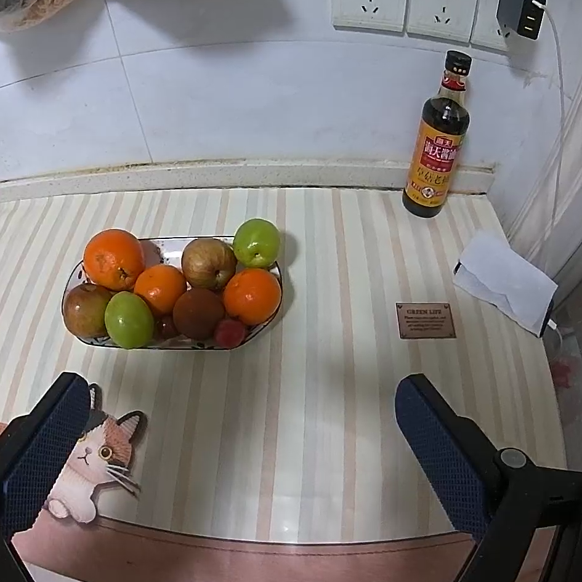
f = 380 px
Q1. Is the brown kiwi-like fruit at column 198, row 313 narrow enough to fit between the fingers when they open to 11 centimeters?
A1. yes

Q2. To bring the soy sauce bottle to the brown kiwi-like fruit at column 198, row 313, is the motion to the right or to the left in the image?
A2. left

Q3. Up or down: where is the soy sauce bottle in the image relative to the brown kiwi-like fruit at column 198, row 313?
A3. up

